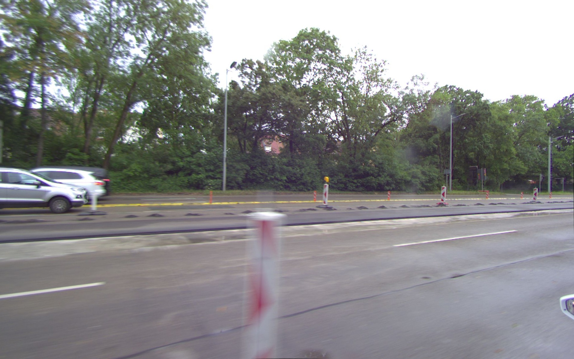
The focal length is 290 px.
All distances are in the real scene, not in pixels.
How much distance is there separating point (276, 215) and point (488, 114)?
135ft

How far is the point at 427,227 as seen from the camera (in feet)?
31.9

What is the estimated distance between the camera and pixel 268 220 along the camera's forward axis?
1012 centimetres

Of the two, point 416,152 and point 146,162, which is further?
point 416,152

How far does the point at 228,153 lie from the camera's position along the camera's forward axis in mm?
25259

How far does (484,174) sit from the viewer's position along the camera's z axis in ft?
148

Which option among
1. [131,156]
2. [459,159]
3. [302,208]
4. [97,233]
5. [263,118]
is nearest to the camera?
[97,233]

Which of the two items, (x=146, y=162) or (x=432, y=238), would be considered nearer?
(x=432, y=238)

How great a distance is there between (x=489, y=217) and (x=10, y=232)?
16455 millimetres

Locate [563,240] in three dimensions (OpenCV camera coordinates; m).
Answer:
(7.51, 1.56, 8.06)

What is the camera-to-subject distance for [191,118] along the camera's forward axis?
105 feet

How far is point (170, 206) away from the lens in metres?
13.4

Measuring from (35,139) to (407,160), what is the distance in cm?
4120

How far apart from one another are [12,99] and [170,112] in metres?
14.7

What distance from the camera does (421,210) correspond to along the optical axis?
15.0 metres

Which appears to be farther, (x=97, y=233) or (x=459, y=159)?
(x=459, y=159)

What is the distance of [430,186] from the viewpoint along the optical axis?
133ft

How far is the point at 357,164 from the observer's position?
31.5 m

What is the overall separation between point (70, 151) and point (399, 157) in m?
36.8

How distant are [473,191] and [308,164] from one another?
85.9ft

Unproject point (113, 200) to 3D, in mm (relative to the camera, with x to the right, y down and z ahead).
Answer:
(-9273, 957, 15568)

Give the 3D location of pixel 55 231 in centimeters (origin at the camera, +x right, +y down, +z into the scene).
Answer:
(-576, 119, 726)

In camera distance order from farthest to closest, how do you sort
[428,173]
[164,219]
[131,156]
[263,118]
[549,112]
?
[549,112] → [428,173] → [263,118] → [131,156] → [164,219]
